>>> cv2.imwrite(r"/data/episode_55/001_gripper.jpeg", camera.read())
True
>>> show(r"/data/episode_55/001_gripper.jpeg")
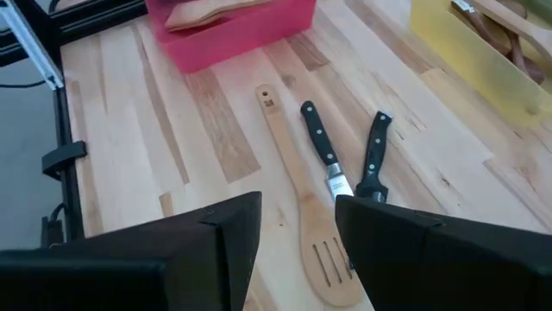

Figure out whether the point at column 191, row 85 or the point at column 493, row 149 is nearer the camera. point at column 493, row 149
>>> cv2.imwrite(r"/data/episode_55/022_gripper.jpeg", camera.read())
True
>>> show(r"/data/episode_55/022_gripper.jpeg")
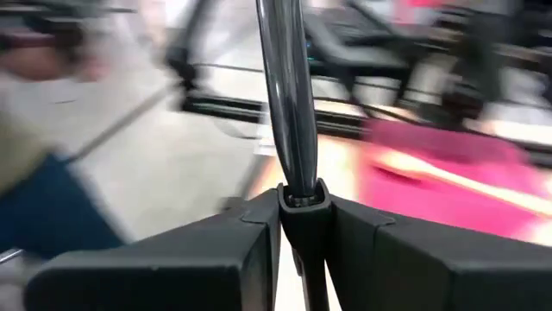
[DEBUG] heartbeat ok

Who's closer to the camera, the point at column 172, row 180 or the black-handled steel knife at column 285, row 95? black-handled steel knife at column 285, row 95
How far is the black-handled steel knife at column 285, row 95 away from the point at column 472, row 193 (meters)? 0.457
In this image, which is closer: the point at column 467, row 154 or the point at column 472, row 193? point at column 472, row 193
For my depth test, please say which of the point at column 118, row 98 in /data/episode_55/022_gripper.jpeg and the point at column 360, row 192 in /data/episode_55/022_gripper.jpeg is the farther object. point at column 118, row 98 in /data/episode_55/022_gripper.jpeg
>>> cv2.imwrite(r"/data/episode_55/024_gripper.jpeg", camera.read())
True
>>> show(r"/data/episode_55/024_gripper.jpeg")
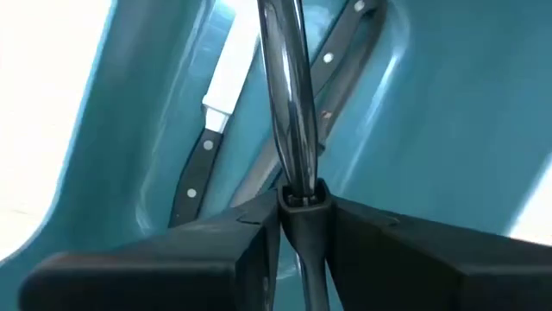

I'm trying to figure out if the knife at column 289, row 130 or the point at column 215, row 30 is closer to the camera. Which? knife at column 289, row 130
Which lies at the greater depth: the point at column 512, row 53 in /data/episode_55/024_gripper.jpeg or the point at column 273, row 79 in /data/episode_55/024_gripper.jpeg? point at column 512, row 53 in /data/episode_55/024_gripper.jpeg
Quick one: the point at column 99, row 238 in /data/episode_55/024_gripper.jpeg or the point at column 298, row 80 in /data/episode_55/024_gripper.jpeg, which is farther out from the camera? point at column 99, row 238 in /data/episode_55/024_gripper.jpeg
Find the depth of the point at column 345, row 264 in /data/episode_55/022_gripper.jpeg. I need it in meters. 0.081
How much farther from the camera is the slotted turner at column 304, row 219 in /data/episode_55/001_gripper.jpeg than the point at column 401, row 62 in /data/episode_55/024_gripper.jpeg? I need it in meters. 0.120
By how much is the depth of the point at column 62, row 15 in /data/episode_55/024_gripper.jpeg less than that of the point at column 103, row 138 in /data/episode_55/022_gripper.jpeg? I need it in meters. 1.923
